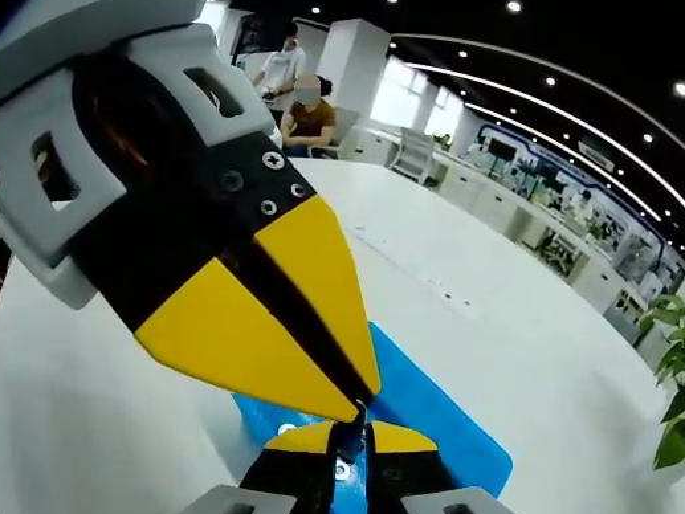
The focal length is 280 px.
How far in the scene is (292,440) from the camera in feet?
0.246

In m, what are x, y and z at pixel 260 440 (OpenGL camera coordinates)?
(-0.058, -0.124, -0.156)

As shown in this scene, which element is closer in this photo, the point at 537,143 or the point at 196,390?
the point at 196,390

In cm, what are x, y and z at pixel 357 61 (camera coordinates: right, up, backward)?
(20.5, 312.9, -365.8)

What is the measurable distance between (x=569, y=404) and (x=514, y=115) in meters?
6.170

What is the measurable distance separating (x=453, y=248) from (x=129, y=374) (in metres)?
0.593

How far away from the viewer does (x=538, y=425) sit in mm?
218

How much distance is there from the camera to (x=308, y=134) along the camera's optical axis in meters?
2.052

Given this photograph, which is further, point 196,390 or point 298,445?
point 196,390

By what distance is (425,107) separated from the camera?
4.959 metres

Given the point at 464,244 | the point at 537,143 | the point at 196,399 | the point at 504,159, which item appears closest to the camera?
the point at 196,399

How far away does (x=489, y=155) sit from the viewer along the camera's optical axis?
401.2 cm

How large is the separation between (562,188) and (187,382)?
526.4 centimetres

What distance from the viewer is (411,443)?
7.5 centimetres

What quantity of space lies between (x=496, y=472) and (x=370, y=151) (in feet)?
11.470

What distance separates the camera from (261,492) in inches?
1.89

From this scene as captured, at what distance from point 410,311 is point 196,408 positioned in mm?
266

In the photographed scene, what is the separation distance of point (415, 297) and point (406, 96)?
5413 mm

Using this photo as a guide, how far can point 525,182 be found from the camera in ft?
12.952

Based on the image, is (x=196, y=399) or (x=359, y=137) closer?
(x=196, y=399)

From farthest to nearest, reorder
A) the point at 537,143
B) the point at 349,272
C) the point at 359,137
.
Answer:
the point at 537,143, the point at 359,137, the point at 349,272

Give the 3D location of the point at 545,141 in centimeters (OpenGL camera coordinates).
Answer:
(407.5, 249.8, -424.9)

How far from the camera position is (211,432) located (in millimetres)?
155
